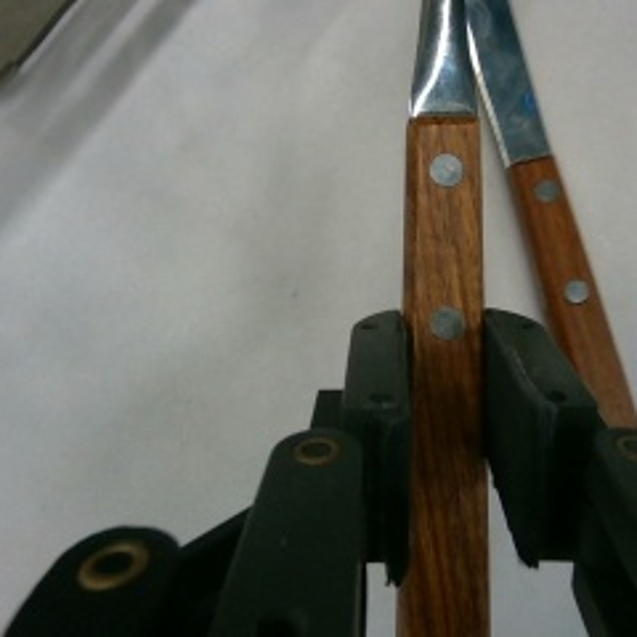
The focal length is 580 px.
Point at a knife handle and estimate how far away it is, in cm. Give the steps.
Pixel: (571, 298)
Opposite edges: (546, 304), (597, 288)
Size in the image = √((597 - 546)² + (304 - 288)²) = 53 px
Actual size ≈ 1.3 cm
Distance from the camera = focal length × actual size / size in the image = 580 × 1.3 / 53 = 14.2 cm
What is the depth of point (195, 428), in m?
0.144
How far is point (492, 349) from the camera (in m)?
0.086
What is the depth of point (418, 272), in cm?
8.5
